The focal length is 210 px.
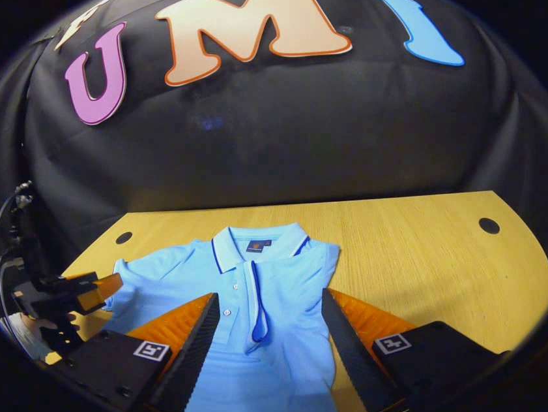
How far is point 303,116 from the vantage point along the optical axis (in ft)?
1.078

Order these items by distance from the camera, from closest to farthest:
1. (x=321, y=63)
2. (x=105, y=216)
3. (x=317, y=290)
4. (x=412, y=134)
(x=317, y=290) → (x=321, y=63) → (x=412, y=134) → (x=105, y=216)

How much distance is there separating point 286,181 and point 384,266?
0.844 ft

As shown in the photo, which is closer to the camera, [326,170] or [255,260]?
[255,260]

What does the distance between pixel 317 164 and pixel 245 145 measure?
142mm

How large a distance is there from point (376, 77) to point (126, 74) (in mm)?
499

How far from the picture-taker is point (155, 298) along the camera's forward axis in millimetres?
259

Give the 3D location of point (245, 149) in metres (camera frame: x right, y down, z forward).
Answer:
(-0.054, -0.122, 0.379)

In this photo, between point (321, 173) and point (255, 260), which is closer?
point (255, 260)

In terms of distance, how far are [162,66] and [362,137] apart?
16.42 inches

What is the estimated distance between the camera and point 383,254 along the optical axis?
0.267m

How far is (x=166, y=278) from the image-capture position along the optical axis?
0.972 ft

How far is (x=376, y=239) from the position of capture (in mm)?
298

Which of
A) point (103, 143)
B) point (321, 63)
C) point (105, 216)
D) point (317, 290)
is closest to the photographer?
point (317, 290)

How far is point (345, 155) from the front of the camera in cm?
36.4

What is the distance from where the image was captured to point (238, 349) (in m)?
0.168

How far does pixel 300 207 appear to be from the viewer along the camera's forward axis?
431mm

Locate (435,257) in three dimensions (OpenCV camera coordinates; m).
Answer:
(0.237, 0.085, 0.228)

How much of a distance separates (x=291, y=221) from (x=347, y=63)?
348 mm

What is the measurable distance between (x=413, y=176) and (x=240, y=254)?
15.27 inches

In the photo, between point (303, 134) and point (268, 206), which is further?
point (268, 206)

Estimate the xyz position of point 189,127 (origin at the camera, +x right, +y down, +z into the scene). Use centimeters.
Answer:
(-16.3, -17.3, 35.6)

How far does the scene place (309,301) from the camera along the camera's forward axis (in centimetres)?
21.9
